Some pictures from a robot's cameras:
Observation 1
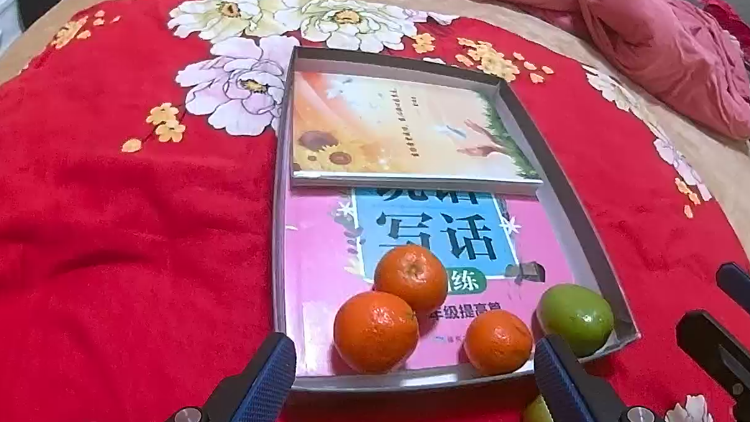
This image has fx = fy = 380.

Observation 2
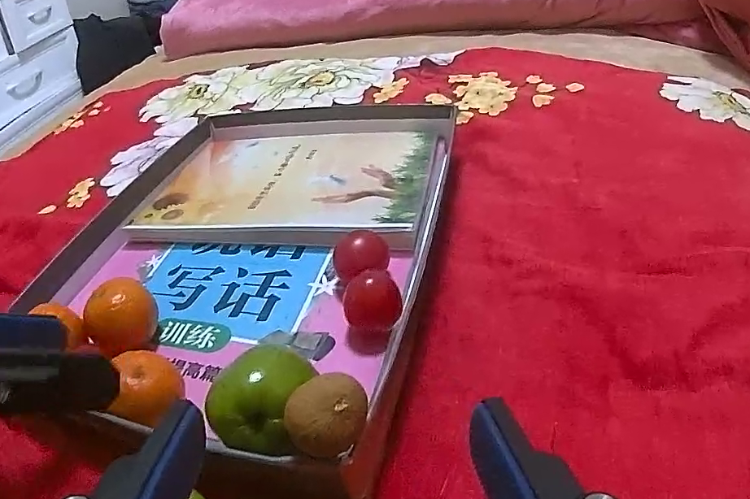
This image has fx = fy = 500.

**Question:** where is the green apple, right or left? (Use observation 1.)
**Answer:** Right

